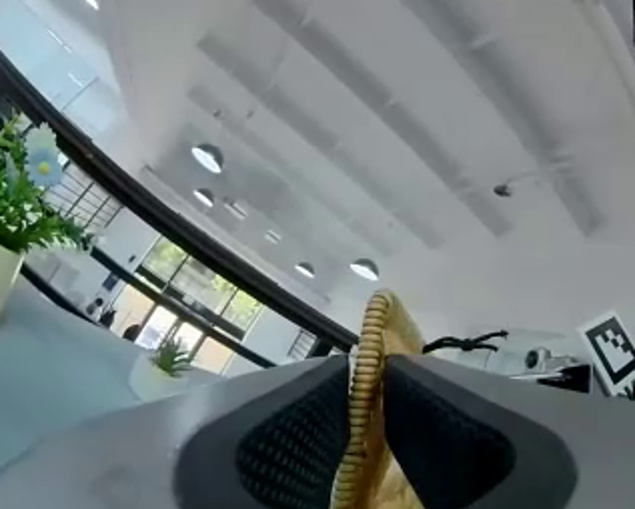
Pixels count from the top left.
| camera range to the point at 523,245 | 397 centimetres. |
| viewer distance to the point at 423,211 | 488 centimetres. |
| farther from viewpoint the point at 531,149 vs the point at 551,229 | The point at 551,229. |
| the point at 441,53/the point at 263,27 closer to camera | The point at 441,53. |
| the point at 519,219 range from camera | 379 centimetres. |
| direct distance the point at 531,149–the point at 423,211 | 238 centimetres. |
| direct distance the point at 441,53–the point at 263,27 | 231 centimetres. |
